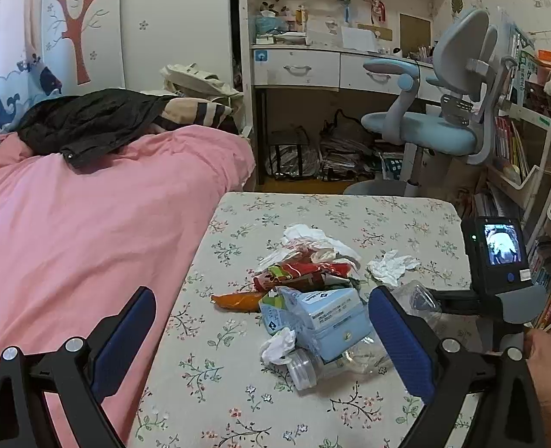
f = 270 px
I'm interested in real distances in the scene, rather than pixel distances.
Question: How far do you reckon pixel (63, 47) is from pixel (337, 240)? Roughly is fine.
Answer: approx. 165 cm

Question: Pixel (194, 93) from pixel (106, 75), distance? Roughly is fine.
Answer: approx. 57 cm

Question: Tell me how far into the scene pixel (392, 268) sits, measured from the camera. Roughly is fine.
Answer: approx. 36 cm

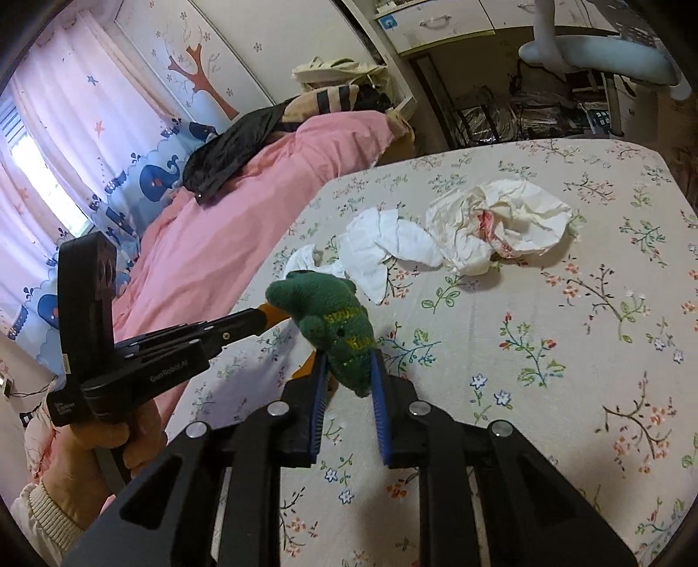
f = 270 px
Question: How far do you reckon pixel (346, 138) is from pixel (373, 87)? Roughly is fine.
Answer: approx. 52 cm

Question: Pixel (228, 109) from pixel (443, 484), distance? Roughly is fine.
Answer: approx. 173 cm

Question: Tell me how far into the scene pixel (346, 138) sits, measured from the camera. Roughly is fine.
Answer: approx. 52 cm

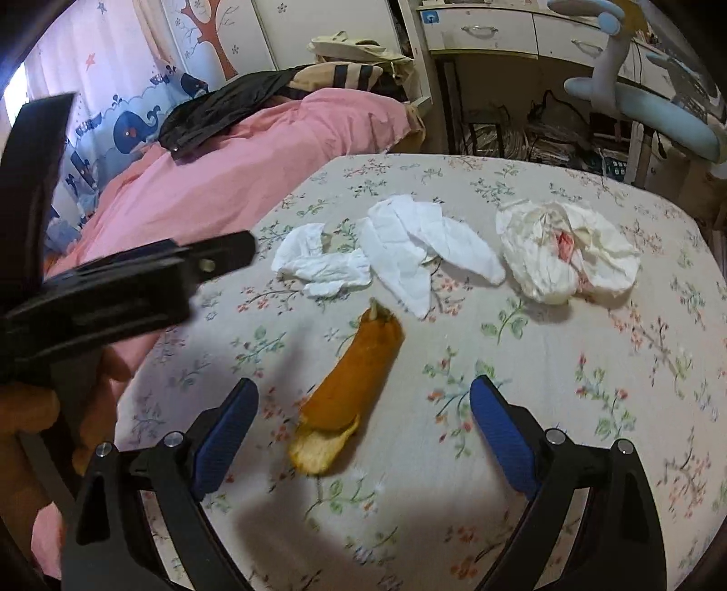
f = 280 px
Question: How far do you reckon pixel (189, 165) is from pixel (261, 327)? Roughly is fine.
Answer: approx. 46 cm

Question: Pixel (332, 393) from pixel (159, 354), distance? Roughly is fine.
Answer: approx. 18 cm

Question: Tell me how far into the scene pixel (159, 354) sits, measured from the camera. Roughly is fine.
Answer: approx. 19 cm

